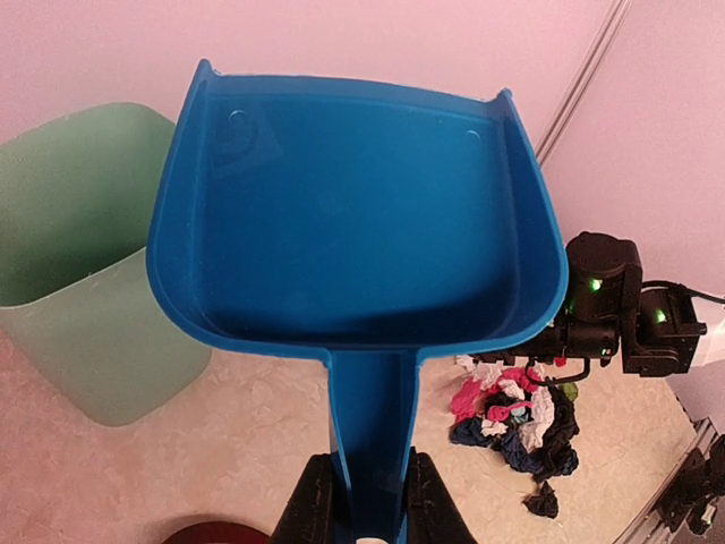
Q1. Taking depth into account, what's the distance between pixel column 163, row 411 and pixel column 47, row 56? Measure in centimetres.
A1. About 44.5 centimetres

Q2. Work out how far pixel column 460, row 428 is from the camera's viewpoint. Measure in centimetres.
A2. About 46.3 centimetres

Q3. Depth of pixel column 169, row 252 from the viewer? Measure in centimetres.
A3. About 9.8 centimetres

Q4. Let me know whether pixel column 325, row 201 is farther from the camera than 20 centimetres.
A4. No

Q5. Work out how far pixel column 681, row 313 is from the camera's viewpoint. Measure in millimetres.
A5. About 298 millimetres

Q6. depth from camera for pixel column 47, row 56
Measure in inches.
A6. About 12.5 inches

